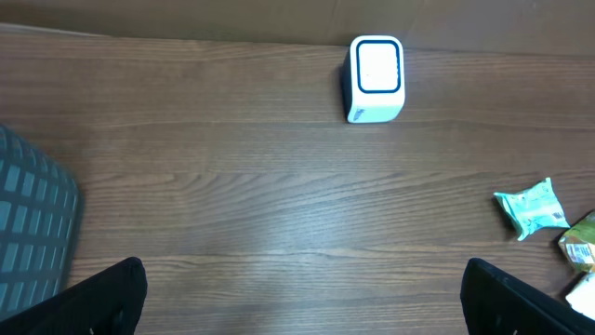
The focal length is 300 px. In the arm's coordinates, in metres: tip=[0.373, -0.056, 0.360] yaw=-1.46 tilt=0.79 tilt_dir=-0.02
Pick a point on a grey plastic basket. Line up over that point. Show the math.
Grey plastic basket: pixel (40, 194)
Going straight down, the gripper lands at: (263, 270)
Gap right in the picture ≈ -0.251 m
Gap up in the picture ≈ 0.075 m
Picture right, in the arm's axes = (cos(yaw), sin(yaw)) = (cos(-1.46), sin(-1.46)) = (0.111, -0.994)
Picture up, in the arm's axes = (-sin(yaw), cos(yaw)) = (0.994, 0.111)
Move = gap right × picture right + gap up × picture up = -0.251 × (0.111, -0.994) + 0.075 × (0.994, 0.111) = (0.047, 0.258) m
Target = tip + move = (0.373, -0.056) + (0.047, 0.258) = (0.420, 0.202) m
Distance to move = √(0.047² + 0.258²) = 0.262 m
Lined up already (within 0.02 m)? 0.262 ≥ 0.02, so no
